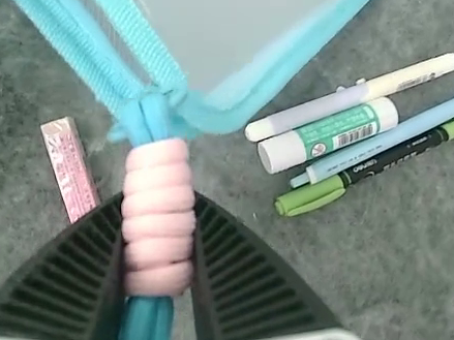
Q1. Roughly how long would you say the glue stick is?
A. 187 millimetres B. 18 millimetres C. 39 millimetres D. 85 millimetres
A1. D

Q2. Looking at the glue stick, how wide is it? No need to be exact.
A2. 19 millimetres

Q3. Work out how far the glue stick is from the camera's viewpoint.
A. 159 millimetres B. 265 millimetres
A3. B

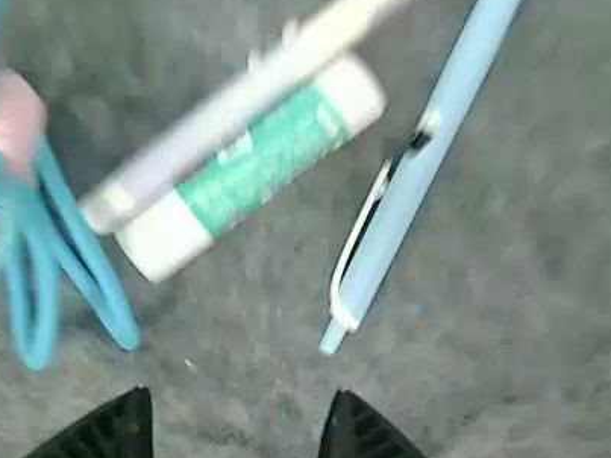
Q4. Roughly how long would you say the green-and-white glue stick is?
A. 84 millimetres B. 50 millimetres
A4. A

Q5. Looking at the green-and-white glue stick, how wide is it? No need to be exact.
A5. 18 millimetres

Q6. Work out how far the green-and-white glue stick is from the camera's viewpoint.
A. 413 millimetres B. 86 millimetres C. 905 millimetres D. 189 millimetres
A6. D

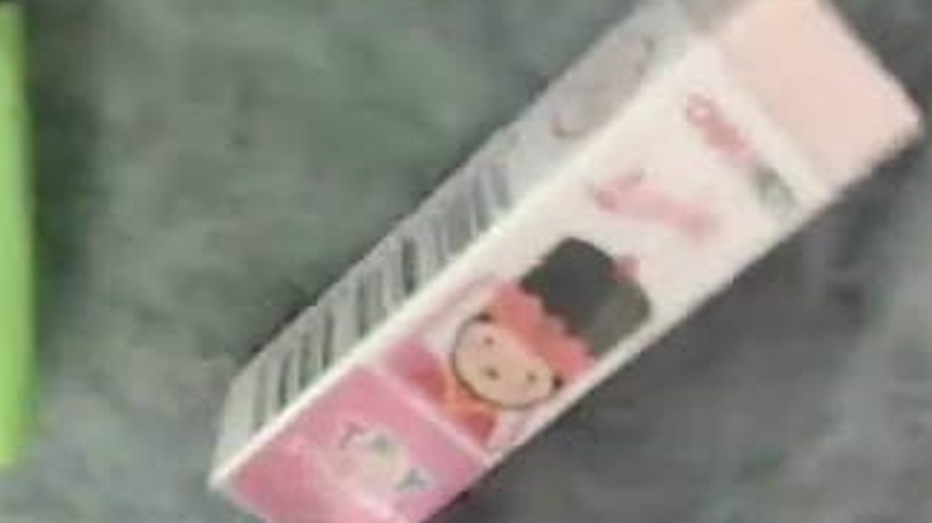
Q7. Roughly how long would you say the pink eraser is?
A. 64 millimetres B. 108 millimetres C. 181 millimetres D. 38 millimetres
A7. A

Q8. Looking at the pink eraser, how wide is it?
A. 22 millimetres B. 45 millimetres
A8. A

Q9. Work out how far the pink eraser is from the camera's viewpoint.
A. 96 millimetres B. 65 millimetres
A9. A

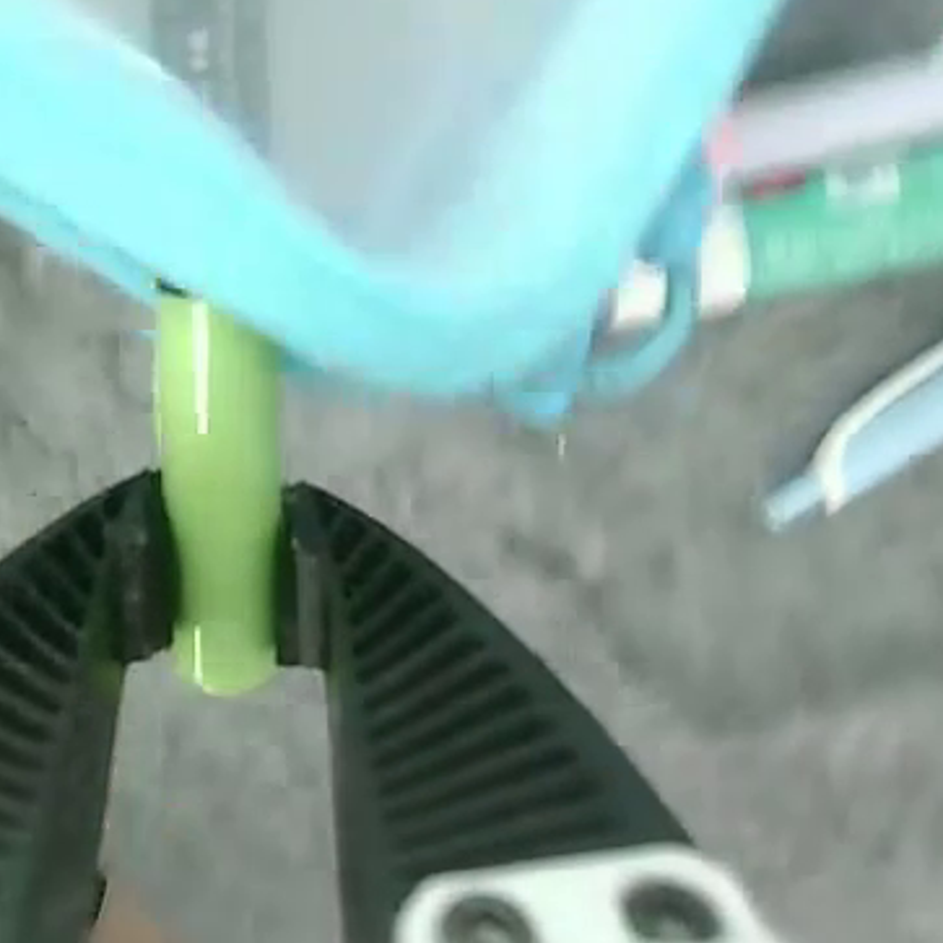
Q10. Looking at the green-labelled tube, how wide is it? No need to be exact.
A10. 12 millimetres

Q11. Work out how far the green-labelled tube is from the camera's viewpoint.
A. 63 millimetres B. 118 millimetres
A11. B

